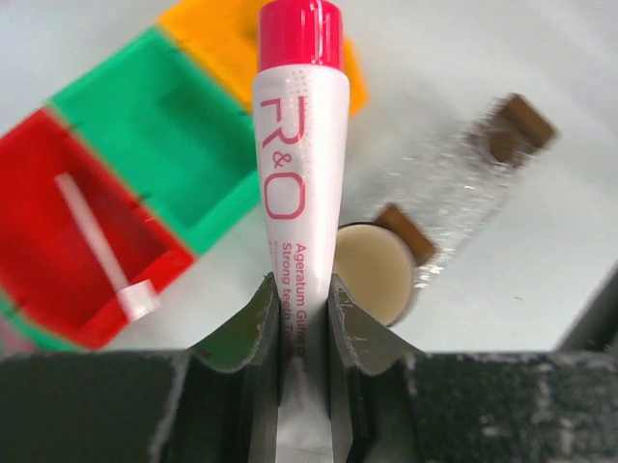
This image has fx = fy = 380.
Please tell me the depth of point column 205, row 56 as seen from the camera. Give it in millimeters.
Point column 205, row 56 sits about 350 mm away.

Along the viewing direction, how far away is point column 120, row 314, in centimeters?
About 32.5 cm.

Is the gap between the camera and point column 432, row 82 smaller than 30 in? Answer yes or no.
yes

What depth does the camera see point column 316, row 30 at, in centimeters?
Estimated at 11.2 cm.

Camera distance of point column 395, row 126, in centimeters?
Roughly 44.1 cm from the viewpoint.

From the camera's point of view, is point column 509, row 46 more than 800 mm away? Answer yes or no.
no

